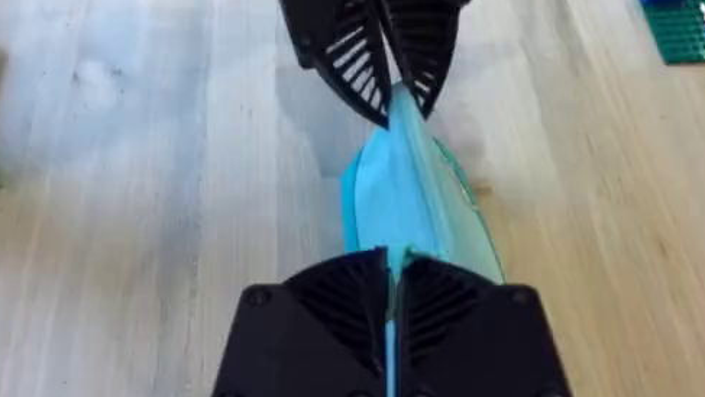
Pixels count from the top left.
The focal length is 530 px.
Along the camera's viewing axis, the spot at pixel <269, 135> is 0.36 meters out.
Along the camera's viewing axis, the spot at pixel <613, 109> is 0.37 meters out.
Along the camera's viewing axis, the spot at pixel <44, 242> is 0.32 meters out.
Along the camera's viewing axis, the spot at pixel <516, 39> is 0.40 meters out.
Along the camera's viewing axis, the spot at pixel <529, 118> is 0.36 meters out.
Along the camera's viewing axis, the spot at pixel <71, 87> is 0.37 meters out.
